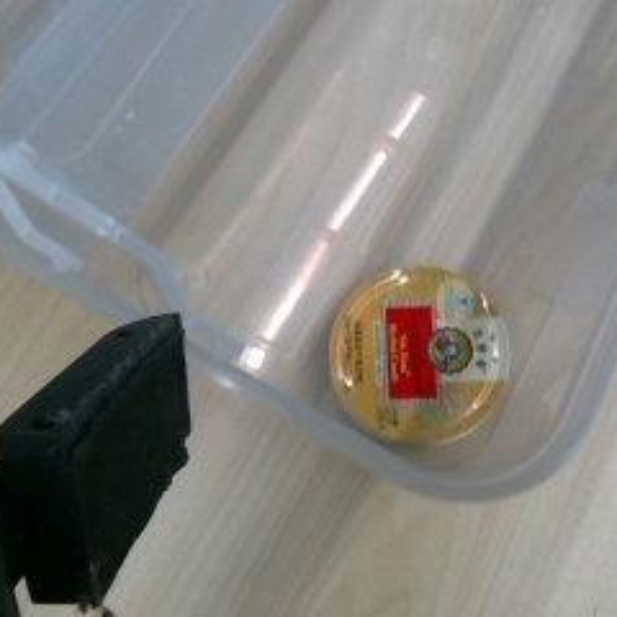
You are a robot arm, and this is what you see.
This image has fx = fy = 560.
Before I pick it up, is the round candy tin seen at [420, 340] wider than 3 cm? Yes
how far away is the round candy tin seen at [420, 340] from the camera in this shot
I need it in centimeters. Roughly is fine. 21
